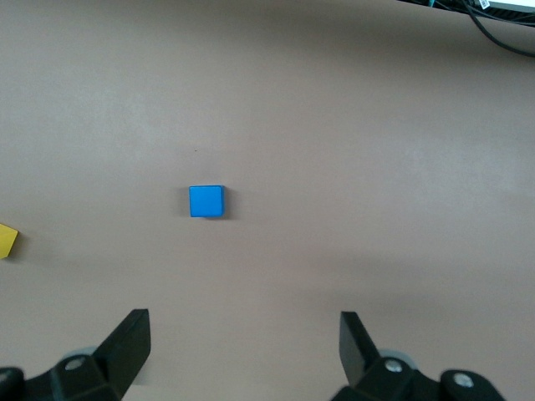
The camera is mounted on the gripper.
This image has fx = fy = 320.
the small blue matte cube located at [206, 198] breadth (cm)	5
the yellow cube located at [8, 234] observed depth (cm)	53
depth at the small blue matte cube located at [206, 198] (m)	0.51
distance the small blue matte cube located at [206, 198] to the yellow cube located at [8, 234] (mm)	341
